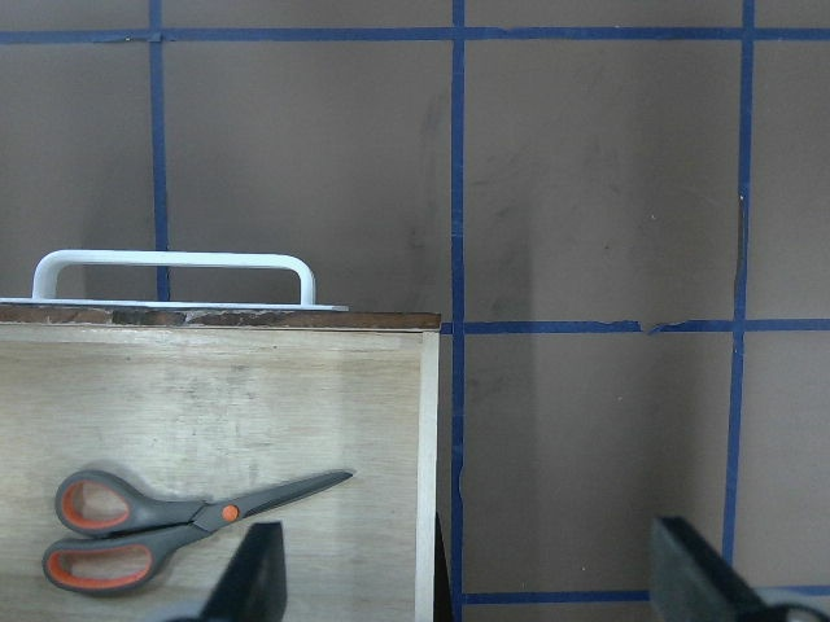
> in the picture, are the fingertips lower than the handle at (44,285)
Yes.
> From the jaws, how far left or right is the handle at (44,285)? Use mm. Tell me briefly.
237 mm to the left.
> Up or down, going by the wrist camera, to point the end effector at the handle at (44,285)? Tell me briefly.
Should be up.
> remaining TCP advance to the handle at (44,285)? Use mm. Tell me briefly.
Looks like 206 mm.
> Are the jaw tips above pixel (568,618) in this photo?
Yes.
